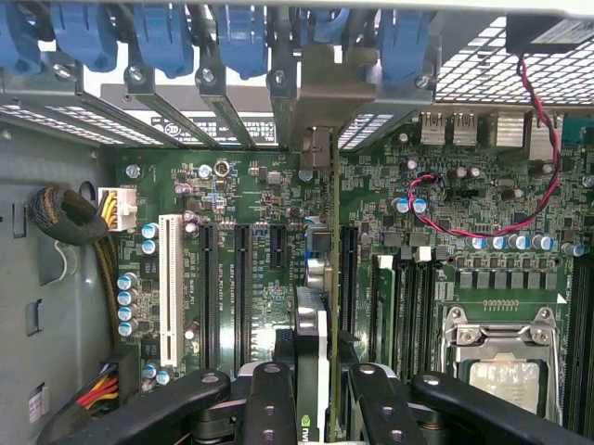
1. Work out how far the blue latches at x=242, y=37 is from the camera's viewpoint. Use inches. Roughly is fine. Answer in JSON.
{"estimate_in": 3}
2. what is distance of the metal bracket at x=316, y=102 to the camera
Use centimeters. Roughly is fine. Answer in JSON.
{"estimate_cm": 11}
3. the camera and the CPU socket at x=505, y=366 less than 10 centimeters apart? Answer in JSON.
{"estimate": false}
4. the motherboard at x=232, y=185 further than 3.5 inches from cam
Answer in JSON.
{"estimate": true}
